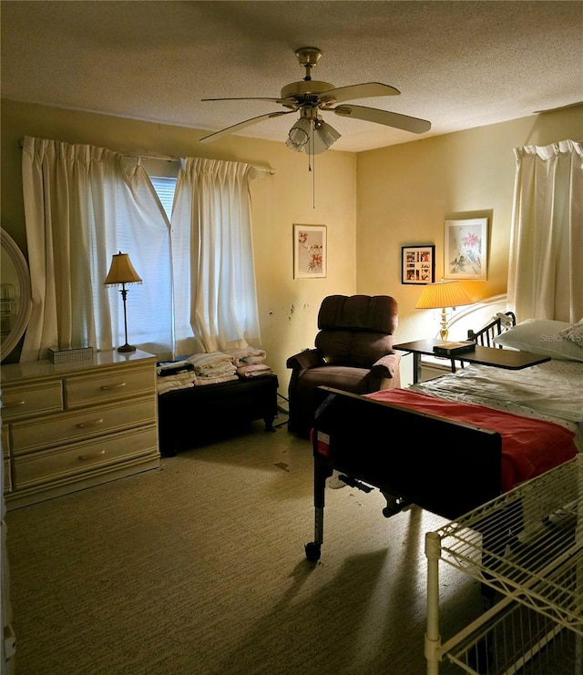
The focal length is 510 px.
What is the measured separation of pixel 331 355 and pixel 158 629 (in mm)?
2754

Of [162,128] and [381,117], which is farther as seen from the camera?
[162,128]

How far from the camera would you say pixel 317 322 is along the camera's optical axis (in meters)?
4.96

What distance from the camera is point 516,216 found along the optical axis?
4047mm

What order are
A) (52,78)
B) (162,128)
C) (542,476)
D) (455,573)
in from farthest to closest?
(162,128) → (52,78) → (455,573) → (542,476)

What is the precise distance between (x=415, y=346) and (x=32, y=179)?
287 centimetres

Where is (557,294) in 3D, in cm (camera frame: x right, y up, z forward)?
(203, 33, 389)

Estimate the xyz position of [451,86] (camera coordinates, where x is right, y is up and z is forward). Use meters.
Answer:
(1.01, 1.59, 3.24)

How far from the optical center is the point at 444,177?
462 cm

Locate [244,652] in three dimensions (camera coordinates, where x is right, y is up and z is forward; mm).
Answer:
(-176, -1185, 1919)

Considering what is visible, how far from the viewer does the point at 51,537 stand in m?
2.72

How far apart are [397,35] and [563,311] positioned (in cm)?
245

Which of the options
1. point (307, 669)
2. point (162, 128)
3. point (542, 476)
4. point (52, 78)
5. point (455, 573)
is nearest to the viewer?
point (542, 476)

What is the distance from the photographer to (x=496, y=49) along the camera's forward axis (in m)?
2.63

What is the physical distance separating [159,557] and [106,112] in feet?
10.0

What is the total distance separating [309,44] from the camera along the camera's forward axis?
2520 mm

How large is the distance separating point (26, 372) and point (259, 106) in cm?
233

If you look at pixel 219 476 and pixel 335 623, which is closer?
pixel 335 623

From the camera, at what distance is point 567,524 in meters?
1.75

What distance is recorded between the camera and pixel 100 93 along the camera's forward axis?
3.26 meters

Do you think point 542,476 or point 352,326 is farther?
point 352,326

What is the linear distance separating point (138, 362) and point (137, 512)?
984 mm

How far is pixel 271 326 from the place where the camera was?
491 cm
